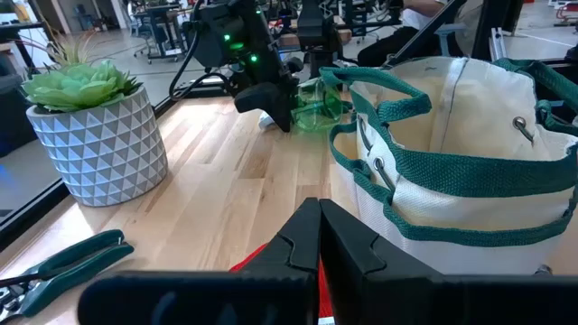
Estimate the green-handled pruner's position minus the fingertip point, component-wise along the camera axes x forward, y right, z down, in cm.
(15.6, -25.0, 9.7)
